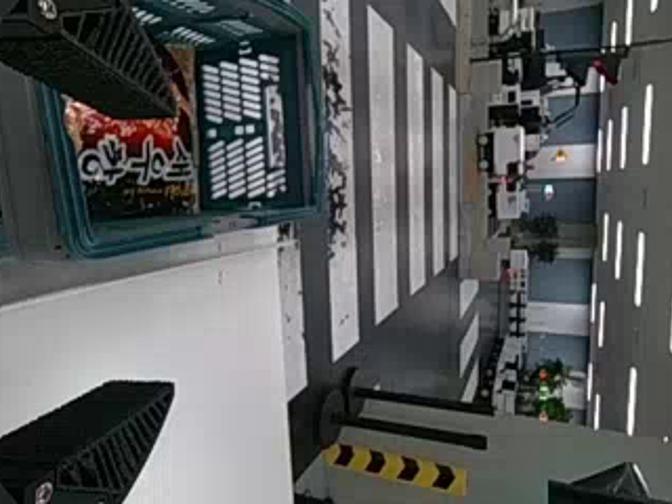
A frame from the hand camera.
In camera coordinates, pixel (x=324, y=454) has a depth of 2.64 meters.
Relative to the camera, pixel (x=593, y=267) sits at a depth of 13.71 meters.
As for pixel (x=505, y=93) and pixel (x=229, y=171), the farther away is pixel (x=505, y=93).
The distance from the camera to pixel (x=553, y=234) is 13.95 meters.
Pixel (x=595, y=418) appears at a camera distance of 10.58 meters.
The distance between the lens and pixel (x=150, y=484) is 0.50 meters.
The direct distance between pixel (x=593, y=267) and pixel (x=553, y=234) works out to 1.55 meters.
